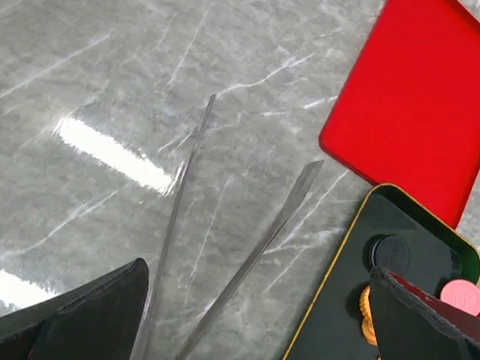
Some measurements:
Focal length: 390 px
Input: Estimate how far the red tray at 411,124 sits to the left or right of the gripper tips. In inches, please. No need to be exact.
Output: 6 inches to the right
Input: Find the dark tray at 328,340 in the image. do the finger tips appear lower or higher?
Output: Higher
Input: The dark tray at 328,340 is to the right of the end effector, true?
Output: Yes
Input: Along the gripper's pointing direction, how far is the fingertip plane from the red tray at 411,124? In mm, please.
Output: About 287 millimetres
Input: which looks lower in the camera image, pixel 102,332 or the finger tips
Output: Pixel 102,332
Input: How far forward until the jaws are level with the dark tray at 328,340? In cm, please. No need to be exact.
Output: About 8 centimetres
